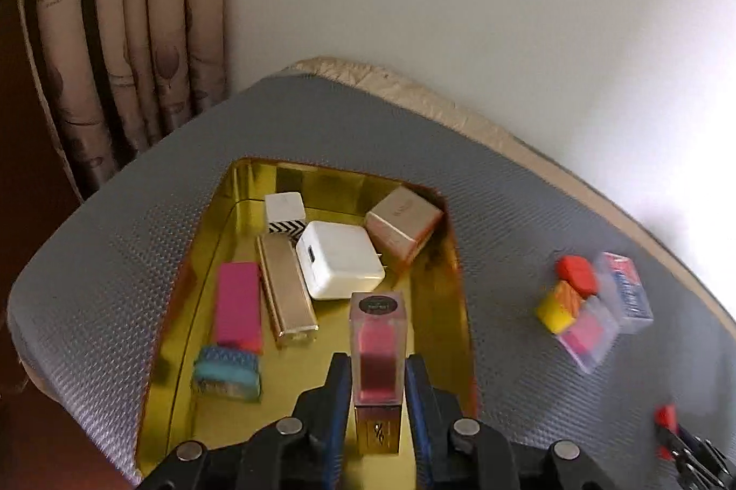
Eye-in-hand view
the beige box at (404, 221), width
[inches]
2.0 inches
How far does the camera sit from the gold bar? [inches]
9.0 inches
Which of the gold tin tray or the white charger is the shorter distance from the camera?
The gold tin tray
Do you think the beige box at (404, 221) or the magenta box at (239, 303) is closer to the camera?
The magenta box
what depth is the small white box at (285, 210) at
[inches]
10.0 inches
